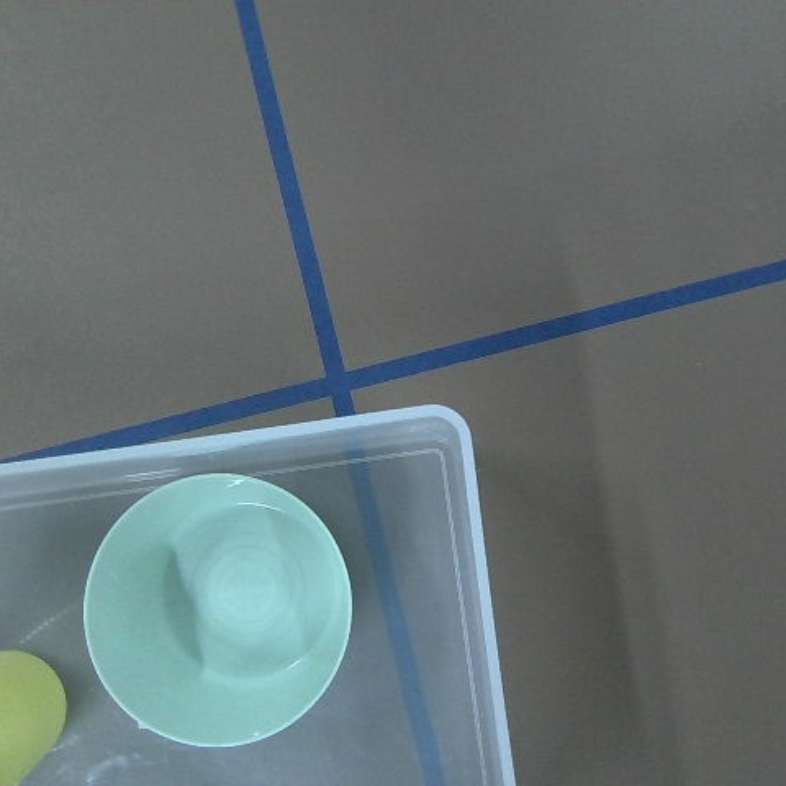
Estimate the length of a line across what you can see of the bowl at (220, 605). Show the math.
Actual span: about 12.1 cm
Edges: (218, 474), (218, 745)
Span in the image = 745 - 474 = 271 px
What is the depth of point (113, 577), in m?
0.36
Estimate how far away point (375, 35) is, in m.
0.40
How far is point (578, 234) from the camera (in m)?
0.39
